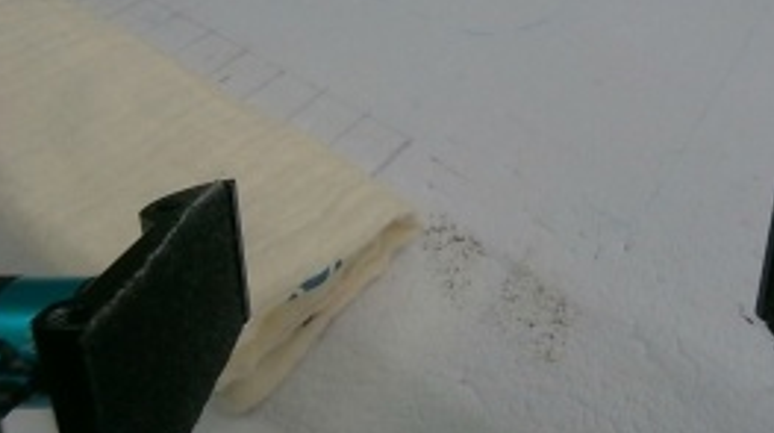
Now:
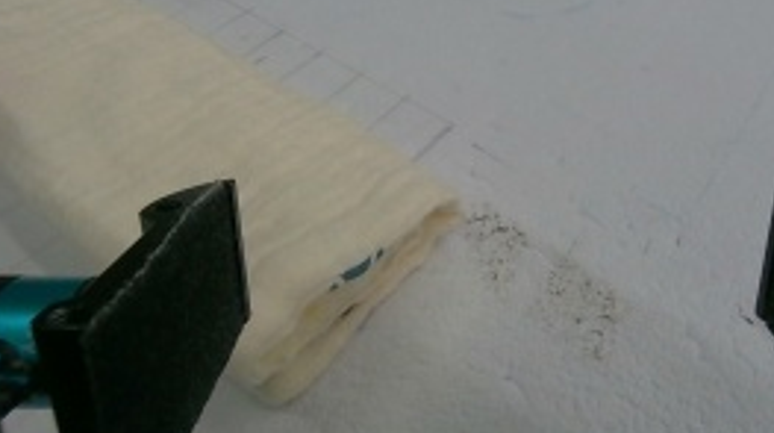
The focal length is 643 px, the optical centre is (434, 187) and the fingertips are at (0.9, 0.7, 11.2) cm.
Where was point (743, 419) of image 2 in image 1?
[686, 415]
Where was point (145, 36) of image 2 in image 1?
[113, 57]
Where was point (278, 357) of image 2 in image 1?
[239, 366]
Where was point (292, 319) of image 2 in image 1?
[253, 328]
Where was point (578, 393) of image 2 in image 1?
[530, 394]
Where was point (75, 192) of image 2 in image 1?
[42, 210]
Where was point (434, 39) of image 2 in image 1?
[394, 57]
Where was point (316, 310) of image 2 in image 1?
[276, 319]
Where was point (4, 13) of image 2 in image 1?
out of view
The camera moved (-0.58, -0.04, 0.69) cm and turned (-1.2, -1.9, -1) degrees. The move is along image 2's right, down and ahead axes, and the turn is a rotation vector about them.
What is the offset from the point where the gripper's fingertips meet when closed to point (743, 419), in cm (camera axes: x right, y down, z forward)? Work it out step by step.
In image 1: (686, 415)
Lens distortion: small
Corrected for the turn = (686, 415) rotated by (1.2, 1.9, 1) degrees = (705, 407)
Shift in x = 705 - 743 = -38 px
Pixels from centre = 705 - 434 = 271 px
Depth = (focal length * move right - pixels from centre * move ahead) / shift = (643 * (-0.58) - 271 * 0.69) / (-38) = (-372.94 - 186.99) / (-38) = -559.93 / (-38) = 14.7 cm
Right of the camera = (x - centre x) * depth / focal length = (743 - 434) * 14.7 / 643 = 7.1 cm
Down from the camera = (y - centre y) * depth / focal length = (419 - 187) * 14.7 / 643 = 5.3 cm
Offset = (right, down, depth) - fingertips = (7.1, 5.3, 14.7) - (0.9, 0.7, 11.2) = (6.2, 4.6, 3.5) cm
If I closed now, would that point be between the fingertips? no
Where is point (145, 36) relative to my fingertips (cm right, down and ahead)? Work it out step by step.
In image 1: (113, 57)
Lens distortion: small
Corrected for the turn = (113, 57) rotated by (1.2, 1.9, 1) degrees = (140, 40)
Shift in x = 140 - 145 = -5 px, too small to triangulate
Estimated depth ≈ 20.8 cm
Right of the camera = (x - centre x) * depth / focal length = (145 - 434) * 20.8 / 643 = -9.3 cm
Down from the camera = (y - centre y) * depth / focal length = (36 - 187) * 20.8 / 643 = -4.9 cm
Offset = (right, down, depth) - fingertips = (-9.3, -4.9, 20.8) - (0.9, 0.7, 11.2) = (-10.2, -5.6, 9.6) cm
If I closed now, would that point be between the fingertips? no
